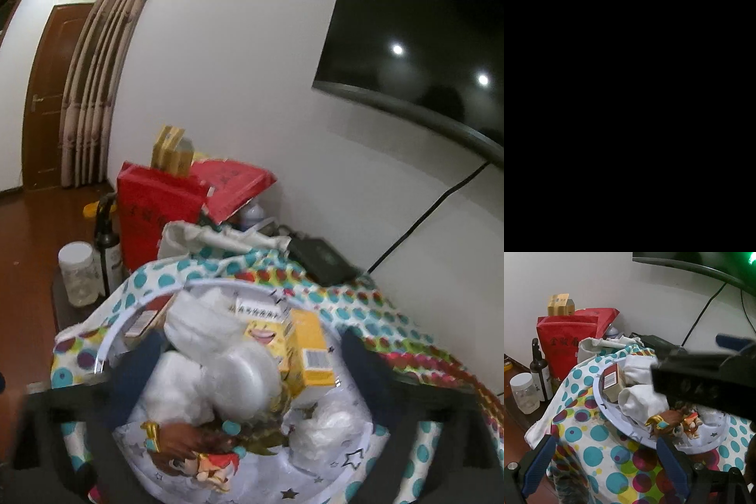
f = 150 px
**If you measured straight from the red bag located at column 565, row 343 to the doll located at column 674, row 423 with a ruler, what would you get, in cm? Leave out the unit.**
33.3

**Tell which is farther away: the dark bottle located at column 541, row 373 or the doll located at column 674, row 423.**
dark bottle

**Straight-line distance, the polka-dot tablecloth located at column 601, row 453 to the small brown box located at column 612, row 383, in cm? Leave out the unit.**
10.3

